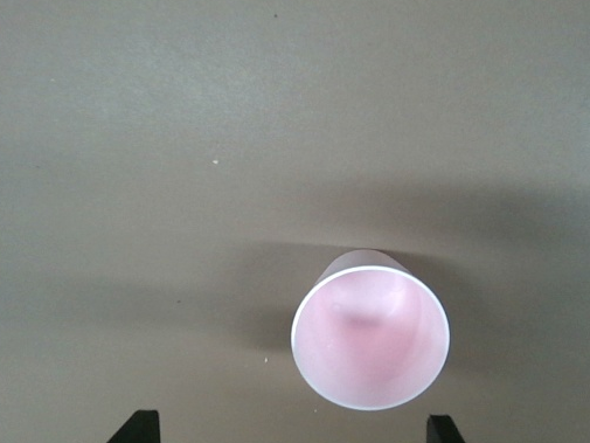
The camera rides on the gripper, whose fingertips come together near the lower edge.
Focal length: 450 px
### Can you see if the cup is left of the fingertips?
no

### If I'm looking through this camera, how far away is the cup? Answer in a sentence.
From the look of it, the cup is 30.0 centimeters from the camera.

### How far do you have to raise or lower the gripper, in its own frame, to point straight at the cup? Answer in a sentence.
Aligning the fingers with the cup, as seen in the wrist camera, takes a vertical move of 0.5 centimeters up.

